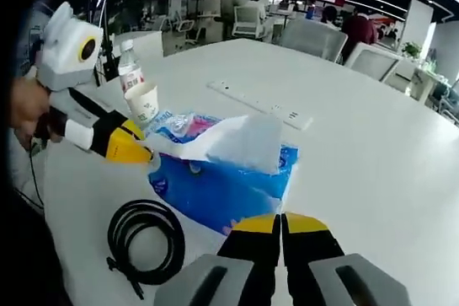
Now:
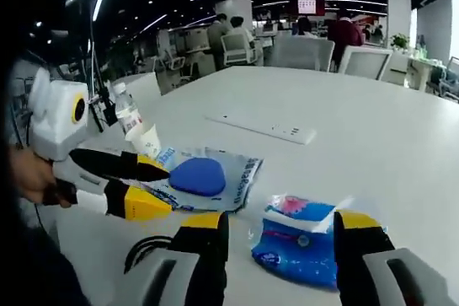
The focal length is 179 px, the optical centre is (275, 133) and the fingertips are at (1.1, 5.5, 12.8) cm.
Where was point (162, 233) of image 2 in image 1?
[149, 197]
